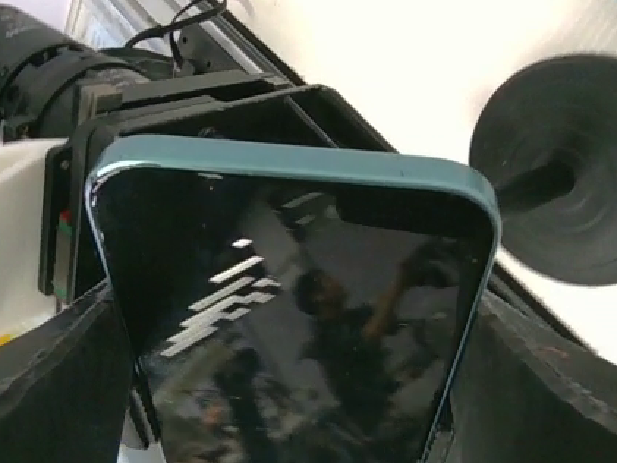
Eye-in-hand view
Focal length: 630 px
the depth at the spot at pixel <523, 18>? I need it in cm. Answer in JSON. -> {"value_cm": 32.9}
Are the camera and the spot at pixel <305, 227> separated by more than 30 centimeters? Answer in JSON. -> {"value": false}
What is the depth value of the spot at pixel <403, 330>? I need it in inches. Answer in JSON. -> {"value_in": 4.9}
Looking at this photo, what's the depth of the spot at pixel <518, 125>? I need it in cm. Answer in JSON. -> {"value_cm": 31.8}
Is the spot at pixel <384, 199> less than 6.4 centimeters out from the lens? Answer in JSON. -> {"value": false}
